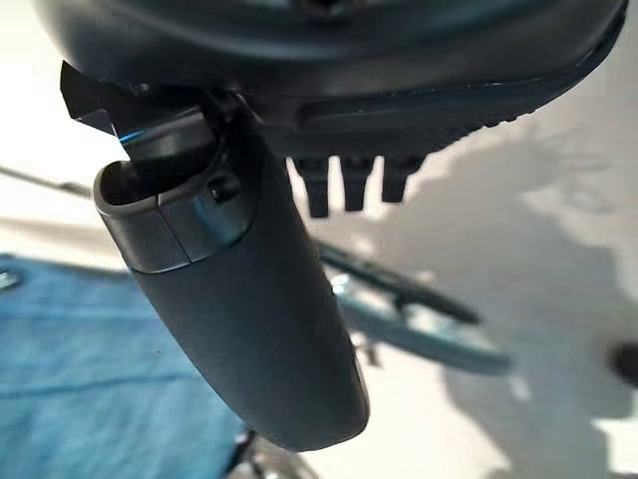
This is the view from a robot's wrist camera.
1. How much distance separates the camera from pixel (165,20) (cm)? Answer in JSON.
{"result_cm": 4.3}
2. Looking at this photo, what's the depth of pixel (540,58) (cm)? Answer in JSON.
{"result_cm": 5.2}
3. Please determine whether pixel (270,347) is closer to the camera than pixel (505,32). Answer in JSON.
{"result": false}
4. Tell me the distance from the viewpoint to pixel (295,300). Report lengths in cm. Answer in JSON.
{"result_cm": 7.3}
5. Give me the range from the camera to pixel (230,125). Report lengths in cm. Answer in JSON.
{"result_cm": 6.2}
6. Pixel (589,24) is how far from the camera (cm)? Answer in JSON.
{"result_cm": 5.0}
